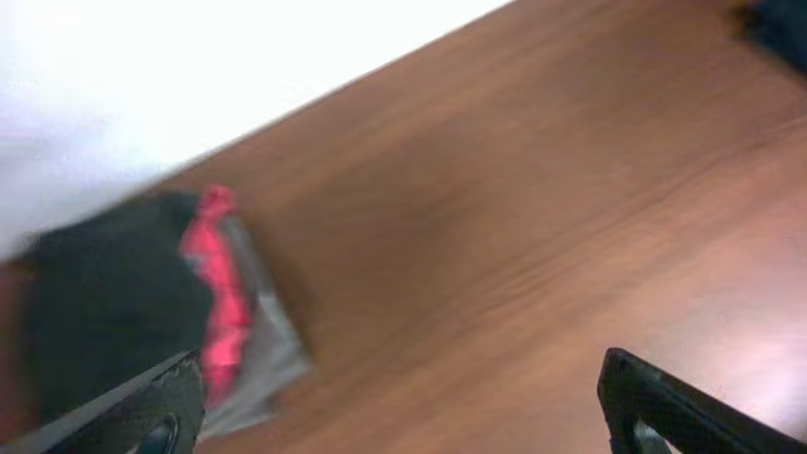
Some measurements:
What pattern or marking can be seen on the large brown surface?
Faint wood-like streaks

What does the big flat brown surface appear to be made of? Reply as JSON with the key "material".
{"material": "wood"}

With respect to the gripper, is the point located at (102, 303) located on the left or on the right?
left

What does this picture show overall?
A blurry, tilted view of a brown surface with a dark, grey and red bundle near a white area on the left, and two black gripper fingers at the bottom edge.

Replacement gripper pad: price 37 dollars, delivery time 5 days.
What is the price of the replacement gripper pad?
The replacement gripper pad costs 37 dollars.

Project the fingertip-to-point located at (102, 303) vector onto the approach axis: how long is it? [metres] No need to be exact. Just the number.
0.25

